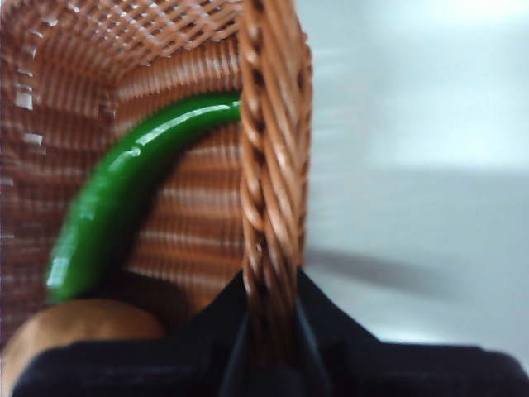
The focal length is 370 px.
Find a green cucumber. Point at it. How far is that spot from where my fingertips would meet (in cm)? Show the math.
Where the fingertips would meet: at (274, 286), depth ~ 12.3 cm
Green cucumber: at (116, 207), depth ~ 20.5 cm
Forward = object depth - fingertip depth = 20.5 - 12.3 = 8.2 cm
Right of the fingertips ~ -8.6 cm
Down from the fingertips ~ -2.4 cm
Straight-line distance = sqrt(forward**2 + right**2 + down**2) = sqrt(8.2**2 + (-8.6)**2 + (-2.4)**2) = 12.1 cm
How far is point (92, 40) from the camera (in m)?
0.218
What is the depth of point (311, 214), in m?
0.194
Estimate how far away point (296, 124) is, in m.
0.104
